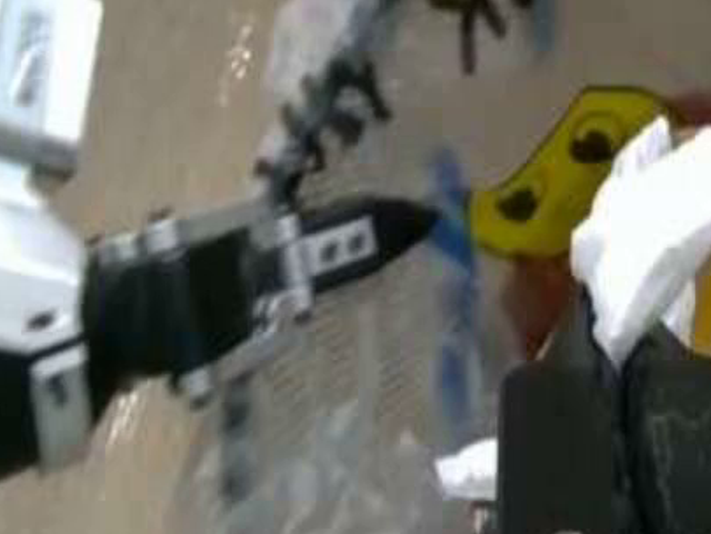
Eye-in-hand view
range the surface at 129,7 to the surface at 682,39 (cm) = 129
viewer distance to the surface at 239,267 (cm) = 26
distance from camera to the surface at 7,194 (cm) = 25
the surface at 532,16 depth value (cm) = 29
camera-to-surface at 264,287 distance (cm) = 27
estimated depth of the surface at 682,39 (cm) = 28
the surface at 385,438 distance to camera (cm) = 29
